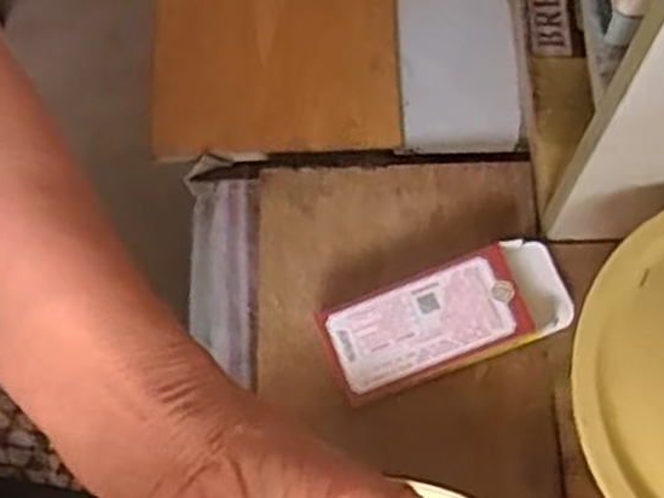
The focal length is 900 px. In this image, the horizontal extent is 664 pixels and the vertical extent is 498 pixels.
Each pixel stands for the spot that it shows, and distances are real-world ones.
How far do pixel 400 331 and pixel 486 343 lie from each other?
51mm

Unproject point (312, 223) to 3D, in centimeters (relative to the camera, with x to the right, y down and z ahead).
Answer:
(-1.2, -1.7, 57.5)

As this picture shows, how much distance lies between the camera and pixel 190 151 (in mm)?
612

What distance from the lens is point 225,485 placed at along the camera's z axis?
0.854 feet

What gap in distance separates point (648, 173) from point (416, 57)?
0.233m

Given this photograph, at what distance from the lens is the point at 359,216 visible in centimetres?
57.7

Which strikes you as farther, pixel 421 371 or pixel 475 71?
pixel 475 71

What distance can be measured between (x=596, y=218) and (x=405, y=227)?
0.119m

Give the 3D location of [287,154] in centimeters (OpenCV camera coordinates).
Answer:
(-3.0, -6.4, 60.9)

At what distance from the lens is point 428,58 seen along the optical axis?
643 mm

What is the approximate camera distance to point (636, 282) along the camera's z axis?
457mm

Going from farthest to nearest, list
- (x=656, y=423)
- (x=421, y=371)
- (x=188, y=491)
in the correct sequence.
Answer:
(x=421, y=371), (x=656, y=423), (x=188, y=491)

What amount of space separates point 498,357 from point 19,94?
13.31 inches

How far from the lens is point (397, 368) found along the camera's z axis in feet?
1.717

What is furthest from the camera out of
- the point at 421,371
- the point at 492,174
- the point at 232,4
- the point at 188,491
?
the point at 232,4

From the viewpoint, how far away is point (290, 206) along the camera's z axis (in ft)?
1.897

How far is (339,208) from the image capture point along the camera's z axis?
57.8 cm

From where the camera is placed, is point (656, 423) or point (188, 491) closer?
point (188, 491)

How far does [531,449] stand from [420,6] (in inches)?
12.93

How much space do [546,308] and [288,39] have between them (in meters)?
0.263

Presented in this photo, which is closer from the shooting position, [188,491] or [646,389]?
[188,491]

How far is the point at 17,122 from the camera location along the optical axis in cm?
29.7

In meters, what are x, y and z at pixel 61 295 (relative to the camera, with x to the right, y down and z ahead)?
(-0.085, 0.015, 0.281)
